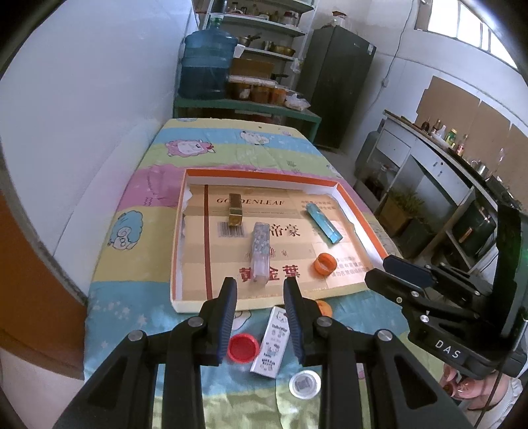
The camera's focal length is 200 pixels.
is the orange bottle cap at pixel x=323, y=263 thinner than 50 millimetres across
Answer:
yes
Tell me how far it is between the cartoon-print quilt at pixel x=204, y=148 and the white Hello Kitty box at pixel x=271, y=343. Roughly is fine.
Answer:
Measured in 3D, the distance from the cartoon-print quilt at pixel x=204, y=148 to the white Hello Kitty box at pixel x=271, y=343 is 437 millimetres.
